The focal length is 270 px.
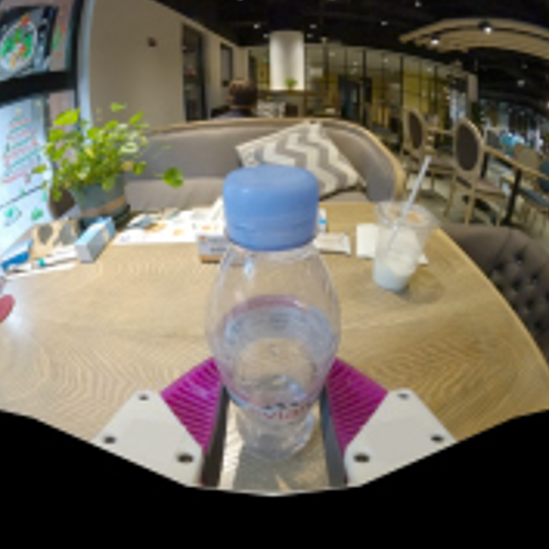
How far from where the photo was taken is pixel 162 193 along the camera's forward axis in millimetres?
1235

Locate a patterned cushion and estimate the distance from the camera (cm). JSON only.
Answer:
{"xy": [305, 153], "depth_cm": 116.9}

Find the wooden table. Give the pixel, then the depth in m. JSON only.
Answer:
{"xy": [97, 308], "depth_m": 0.333}

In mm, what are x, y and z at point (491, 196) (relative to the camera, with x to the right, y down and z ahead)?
(1933, -629, 1732)

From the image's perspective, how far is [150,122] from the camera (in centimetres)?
218.0

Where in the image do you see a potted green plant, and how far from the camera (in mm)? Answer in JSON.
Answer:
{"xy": [88, 153], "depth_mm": 406}

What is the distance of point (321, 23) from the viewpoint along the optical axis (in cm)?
341.9

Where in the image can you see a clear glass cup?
[401,246]

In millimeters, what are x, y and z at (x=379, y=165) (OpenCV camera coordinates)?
(480, -482, 1091)

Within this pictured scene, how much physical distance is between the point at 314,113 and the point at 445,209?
3429 mm

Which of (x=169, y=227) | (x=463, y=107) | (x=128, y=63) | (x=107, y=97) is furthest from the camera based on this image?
(x=463, y=107)

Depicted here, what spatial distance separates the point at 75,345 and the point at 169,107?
315.8 centimetres

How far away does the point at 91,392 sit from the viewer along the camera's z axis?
8.86 inches

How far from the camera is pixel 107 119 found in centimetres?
149.5

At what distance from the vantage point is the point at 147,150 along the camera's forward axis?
1.347 metres

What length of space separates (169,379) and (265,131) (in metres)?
1.383

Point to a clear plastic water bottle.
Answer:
(271, 314)

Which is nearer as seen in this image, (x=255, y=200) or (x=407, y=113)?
(x=255, y=200)

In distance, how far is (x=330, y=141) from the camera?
1231 mm

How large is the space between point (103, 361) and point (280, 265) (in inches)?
11.60

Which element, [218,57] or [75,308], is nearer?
[75,308]

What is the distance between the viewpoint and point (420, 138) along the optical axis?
2.214 meters
